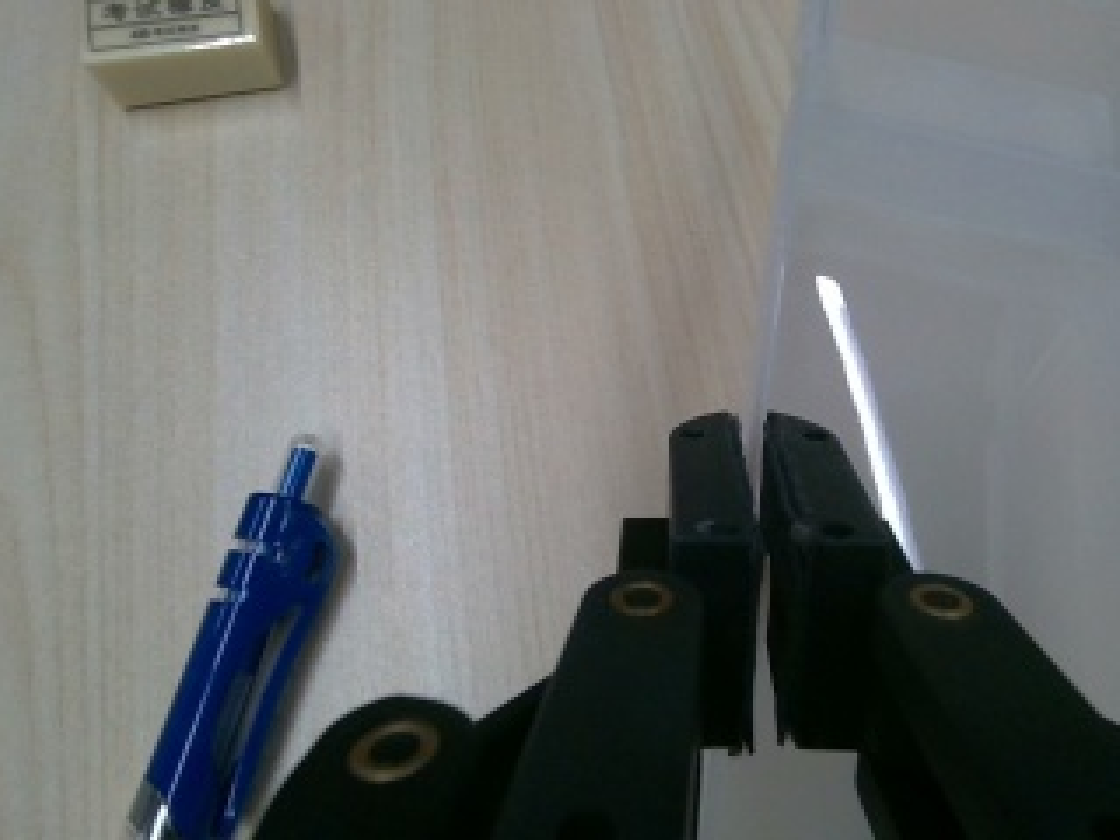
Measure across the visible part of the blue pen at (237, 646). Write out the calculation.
True span ~ 1.5 cm
Endpoints: (197, 632), (292, 667)
Span in the image = sqrt((292 - 197)**2 + (667 - 632)**2) = 101 px
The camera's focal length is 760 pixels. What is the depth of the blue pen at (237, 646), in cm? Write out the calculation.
Distance = focal length * true span / span in the image = 760 * 1.5 / 101 = 11.3 cm
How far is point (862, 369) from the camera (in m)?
0.112
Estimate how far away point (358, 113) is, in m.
0.158
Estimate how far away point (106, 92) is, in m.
0.155
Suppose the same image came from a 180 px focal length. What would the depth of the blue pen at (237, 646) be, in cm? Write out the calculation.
Distance = focal length * true span / span in the image = 180 * 1.5 / 101 = 2.7 cm
